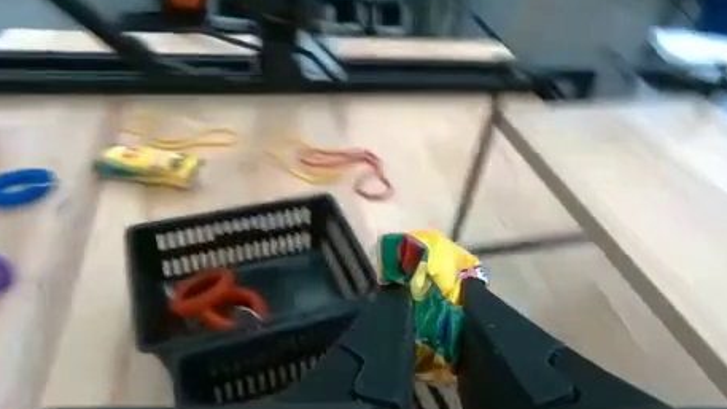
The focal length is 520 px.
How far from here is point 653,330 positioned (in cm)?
40.7

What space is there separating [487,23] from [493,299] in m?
3.429

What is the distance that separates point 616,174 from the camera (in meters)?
0.319

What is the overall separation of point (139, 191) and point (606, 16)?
3.852 meters

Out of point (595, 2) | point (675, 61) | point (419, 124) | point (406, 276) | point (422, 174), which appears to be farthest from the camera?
point (595, 2)

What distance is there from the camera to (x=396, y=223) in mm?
483

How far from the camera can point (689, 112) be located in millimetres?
394

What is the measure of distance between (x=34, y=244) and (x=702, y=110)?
54.5cm

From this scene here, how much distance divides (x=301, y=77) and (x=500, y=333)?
606 mm

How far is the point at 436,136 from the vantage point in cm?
61.0

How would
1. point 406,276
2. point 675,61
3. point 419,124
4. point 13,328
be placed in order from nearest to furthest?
point 406,276
point 13,328
point 419,124
point 675,61

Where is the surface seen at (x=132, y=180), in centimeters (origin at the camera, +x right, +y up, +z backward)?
(-21.7, 2.2, -49.2)

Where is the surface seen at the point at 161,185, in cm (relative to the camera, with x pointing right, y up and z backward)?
(-18.9, 1.8, -48.9)

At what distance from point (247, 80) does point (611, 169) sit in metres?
0.455

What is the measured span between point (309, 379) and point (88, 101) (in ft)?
2.064

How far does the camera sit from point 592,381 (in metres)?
0.062

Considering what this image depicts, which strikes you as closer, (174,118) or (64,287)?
(64,287)

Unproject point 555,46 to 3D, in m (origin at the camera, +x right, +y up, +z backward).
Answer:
(1.151, 0.939, -3.046)

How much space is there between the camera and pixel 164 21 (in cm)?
243.0

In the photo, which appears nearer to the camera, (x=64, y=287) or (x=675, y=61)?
(x=64, y=287)

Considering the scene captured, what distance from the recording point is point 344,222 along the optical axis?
392 millimetres

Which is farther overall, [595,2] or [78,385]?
[595,2]

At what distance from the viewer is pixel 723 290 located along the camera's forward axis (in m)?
0.244
